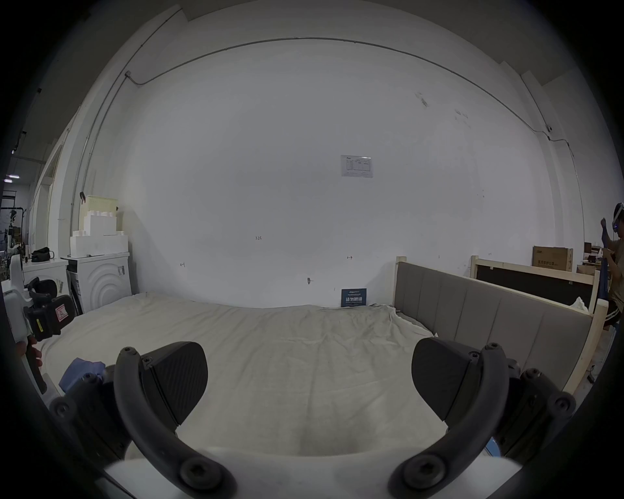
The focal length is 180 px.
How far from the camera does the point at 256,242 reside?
119.4 cm

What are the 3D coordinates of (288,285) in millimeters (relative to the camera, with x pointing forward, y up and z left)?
(1210, -235, 162)

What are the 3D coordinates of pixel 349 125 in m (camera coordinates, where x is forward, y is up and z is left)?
(1.157, 0.931, -0.277)

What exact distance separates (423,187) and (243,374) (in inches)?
61.25

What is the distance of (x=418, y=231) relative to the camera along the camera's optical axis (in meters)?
1.206

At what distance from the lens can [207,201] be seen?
117.4cm

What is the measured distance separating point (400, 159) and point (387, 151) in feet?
0.395

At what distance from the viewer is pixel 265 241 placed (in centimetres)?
119.5

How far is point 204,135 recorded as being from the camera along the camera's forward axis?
44.92 inches

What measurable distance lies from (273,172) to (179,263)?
39.22 inches

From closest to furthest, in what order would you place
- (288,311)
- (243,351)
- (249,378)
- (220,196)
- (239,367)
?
(249,378)
(239,367)
(243,351)
(288,311)
(220,196)

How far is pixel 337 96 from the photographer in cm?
113.9

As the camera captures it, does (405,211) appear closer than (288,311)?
No

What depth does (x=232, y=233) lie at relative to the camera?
3.901ft

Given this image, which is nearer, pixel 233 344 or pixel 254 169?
pixel 233 344

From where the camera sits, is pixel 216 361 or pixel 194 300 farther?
pixel 194 300

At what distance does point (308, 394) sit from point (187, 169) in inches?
63.58

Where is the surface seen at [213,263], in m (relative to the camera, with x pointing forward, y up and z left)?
(1.196, -0.098, 0.704)

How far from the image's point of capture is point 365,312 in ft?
3.471

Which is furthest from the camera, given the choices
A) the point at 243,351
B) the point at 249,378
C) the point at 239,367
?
the point at 243,351

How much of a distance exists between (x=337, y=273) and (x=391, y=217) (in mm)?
543

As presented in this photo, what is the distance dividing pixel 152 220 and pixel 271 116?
130.0 cm

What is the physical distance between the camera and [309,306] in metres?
1.191
